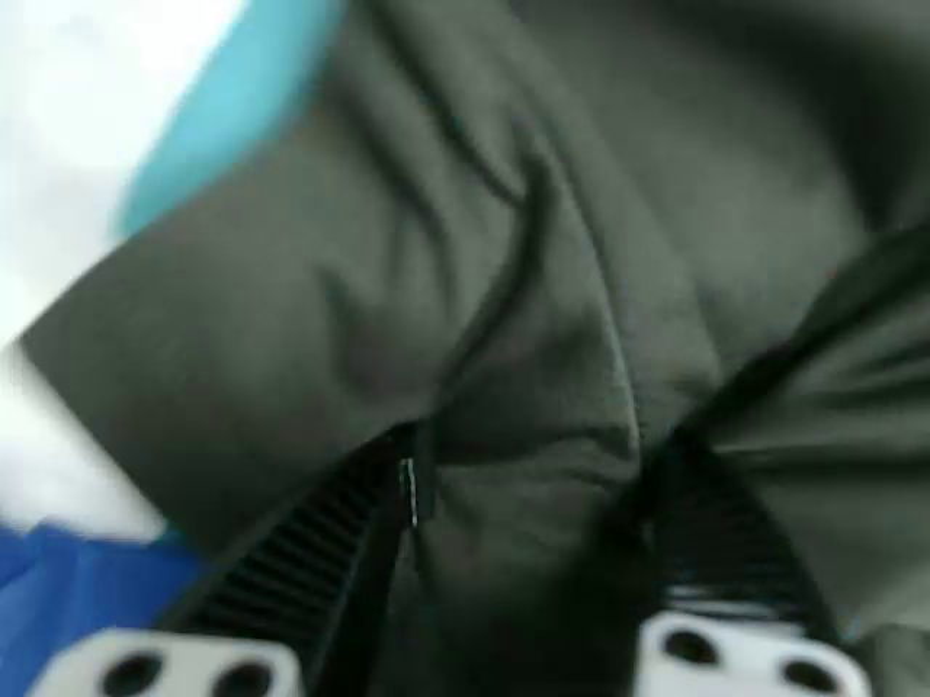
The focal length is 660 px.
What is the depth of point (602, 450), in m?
0.122
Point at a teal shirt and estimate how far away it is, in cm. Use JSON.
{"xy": [234, 118], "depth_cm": 11.5}
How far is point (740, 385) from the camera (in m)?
0.119
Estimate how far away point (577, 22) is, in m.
0.103
